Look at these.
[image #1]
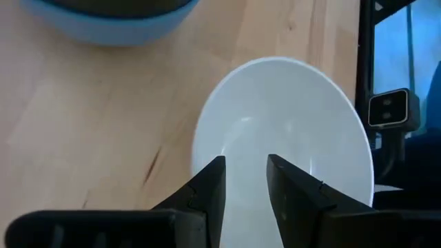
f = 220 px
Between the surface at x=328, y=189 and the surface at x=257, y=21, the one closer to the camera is the surface at x=328, y=189.
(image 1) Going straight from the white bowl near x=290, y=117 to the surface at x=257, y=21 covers 14.1 cm.
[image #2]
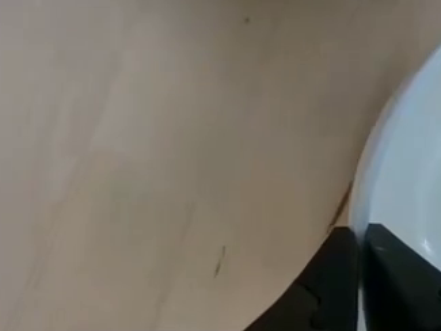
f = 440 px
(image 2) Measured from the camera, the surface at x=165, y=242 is 17.4 cm away.
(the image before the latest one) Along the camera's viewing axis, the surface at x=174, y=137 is 20.2 cm out.
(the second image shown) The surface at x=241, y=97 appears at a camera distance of 17.5 cm.
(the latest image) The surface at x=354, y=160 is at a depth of 17.7 cm.
